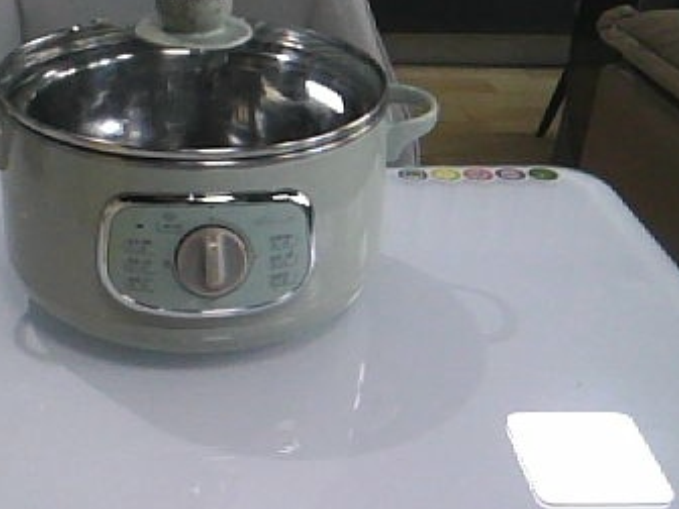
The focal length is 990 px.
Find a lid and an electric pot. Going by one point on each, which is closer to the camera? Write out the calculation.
Lid: at (77, 97), depth ~ 57.7 cm
Electric pot: at (190, 156), depth ~ 51.7 cm
Compare the depths: 51.7 < 57.7
Answer: electric pot
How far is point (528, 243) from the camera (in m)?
0.749
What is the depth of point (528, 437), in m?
0.563
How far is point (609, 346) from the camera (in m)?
0.641
